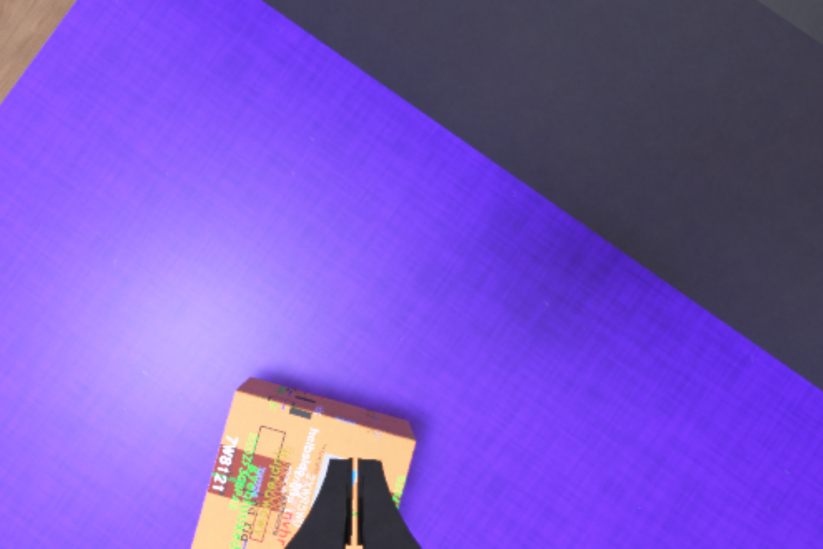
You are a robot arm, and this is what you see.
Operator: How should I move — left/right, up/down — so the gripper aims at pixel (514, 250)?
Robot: 127 mm to the right and 70 mm up
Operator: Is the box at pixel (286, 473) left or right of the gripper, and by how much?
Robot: 49 mm to the left
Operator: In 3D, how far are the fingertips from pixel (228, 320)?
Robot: 291 mm
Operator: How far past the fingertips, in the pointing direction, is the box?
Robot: 214 mm
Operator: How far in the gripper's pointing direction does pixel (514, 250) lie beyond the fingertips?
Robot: 277 mm
